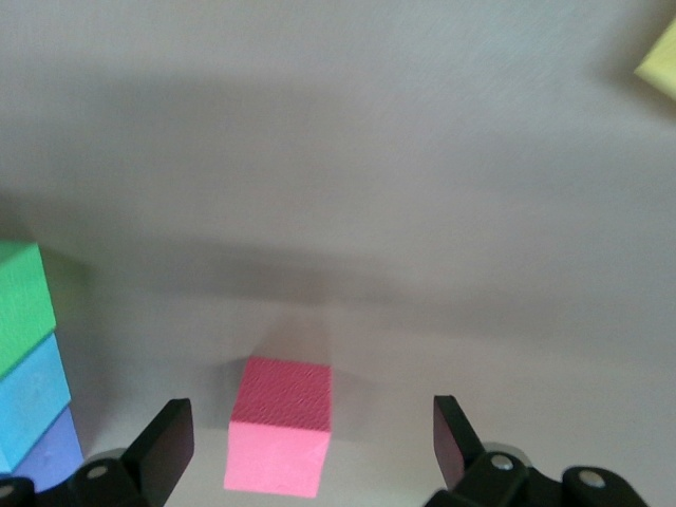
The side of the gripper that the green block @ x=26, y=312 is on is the left.
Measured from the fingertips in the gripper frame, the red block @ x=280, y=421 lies 0.023 meters left, 0.044 meters down and 0.066 meters forward.
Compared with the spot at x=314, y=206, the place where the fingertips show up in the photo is lower.
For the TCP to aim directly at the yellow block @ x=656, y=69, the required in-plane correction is 0.173 meters right and 0.149 meters up.
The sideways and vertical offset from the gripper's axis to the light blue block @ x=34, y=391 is 0.184 meters left and 0.038 meters down.
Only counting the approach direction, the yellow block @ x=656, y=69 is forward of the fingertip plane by 0.060 meters.
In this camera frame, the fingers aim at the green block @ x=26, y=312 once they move up.
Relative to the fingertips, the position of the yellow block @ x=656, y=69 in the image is higher.
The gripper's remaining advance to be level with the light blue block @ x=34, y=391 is 0.093 meters.
